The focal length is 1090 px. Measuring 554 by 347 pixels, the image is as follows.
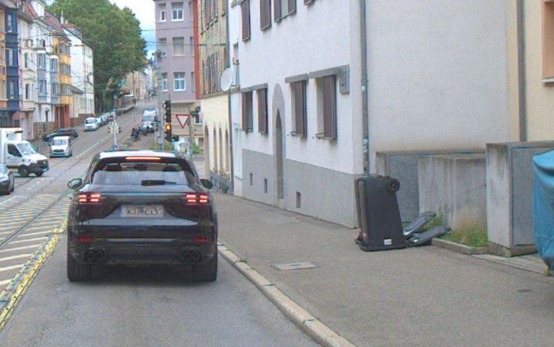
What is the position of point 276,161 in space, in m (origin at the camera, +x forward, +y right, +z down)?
(30.78, -0.03, -0.32)

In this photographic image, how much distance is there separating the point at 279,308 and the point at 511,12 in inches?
432

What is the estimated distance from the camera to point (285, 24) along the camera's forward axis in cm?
2841

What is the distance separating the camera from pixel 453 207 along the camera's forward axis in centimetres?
1738

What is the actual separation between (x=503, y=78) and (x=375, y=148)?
2.74 meters

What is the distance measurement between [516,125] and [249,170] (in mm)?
16608

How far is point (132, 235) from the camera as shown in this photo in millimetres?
13204

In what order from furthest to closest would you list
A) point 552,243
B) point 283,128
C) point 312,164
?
point 283,128 → point 312,164 → point 552,243

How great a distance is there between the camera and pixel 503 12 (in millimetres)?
21243

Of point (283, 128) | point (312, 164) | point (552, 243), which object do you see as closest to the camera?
point (552, 243)

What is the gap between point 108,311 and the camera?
37.4ft

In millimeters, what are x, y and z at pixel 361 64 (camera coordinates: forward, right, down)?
(20890, 1580, -1957)

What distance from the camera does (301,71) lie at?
26.5 metres

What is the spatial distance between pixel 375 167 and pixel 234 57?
68.6ft

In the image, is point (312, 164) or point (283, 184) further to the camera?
point (283, 184)

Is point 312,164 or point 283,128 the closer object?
point 312,164

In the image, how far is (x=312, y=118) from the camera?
82.3ft

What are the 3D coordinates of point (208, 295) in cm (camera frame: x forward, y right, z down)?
(1317, -83, 139)

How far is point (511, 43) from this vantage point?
69.7ft

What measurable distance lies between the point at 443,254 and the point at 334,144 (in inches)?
302

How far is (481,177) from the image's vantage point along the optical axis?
1708cm

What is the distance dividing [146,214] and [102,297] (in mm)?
1119
